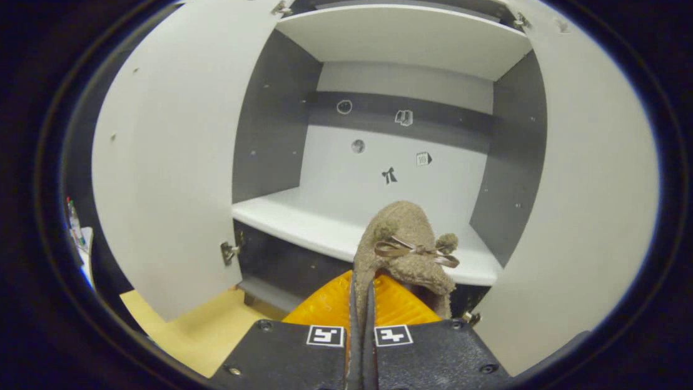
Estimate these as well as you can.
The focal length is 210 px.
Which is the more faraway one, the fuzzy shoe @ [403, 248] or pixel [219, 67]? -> pixel [219, 67]
